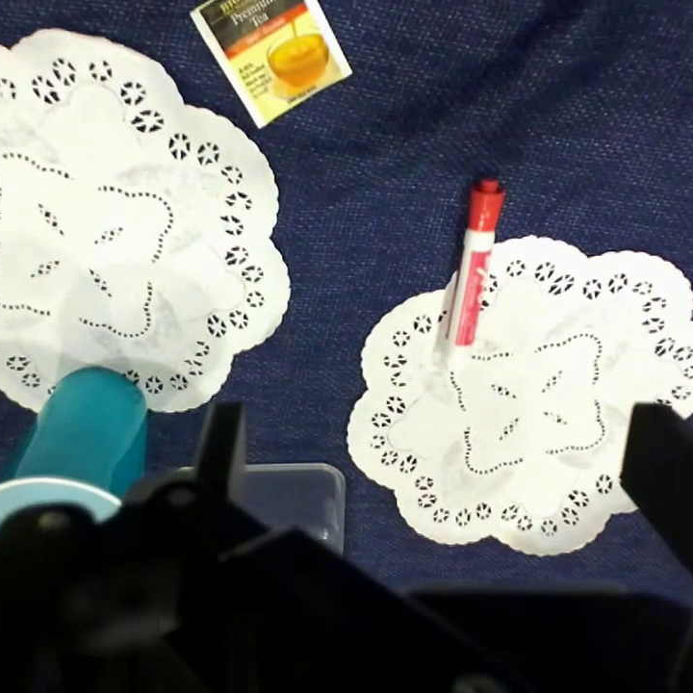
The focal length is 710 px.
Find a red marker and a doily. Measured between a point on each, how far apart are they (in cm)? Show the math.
Red marker: pixel (489, 193), depth: about 38.1 cm
Doily: pixel (489, 436), depth: about 49.1 cm
Gap in the image plane: about 14.8 cm
Depth gap = 49.1 - 38.1 = 11.0 cm
Distance = sqrt(gap in the image plane^2 + depth gap^2) = sqrt(14.8^2 + 11.0^2) = 18.4 cm
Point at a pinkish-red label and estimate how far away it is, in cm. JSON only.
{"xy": [475, 277], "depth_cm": 40.4}
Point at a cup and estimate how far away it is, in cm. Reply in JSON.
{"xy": [78, 465], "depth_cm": 36.2}
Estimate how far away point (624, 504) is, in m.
0.532
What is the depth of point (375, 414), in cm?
47.5
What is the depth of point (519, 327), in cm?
44.3
